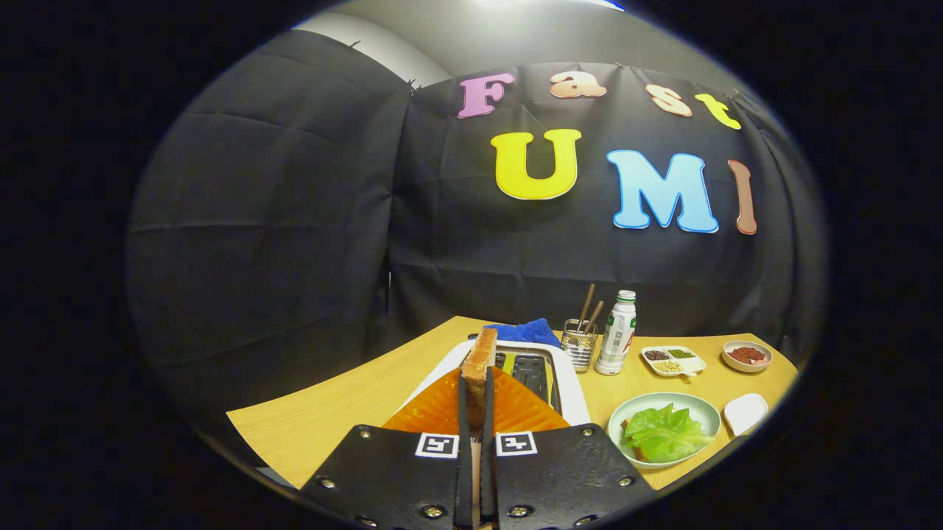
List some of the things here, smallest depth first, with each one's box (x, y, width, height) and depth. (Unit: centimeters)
white bottle: [595, 290, 41, 85], 39.6 cm
metal utensil holder: [561, 319, 36, 54], 44.7 cm
blue cloth: [484, 318, 77, 30], 50.5 cm
yellow letter U: [491, 129, 90, 70], 74.1 cm

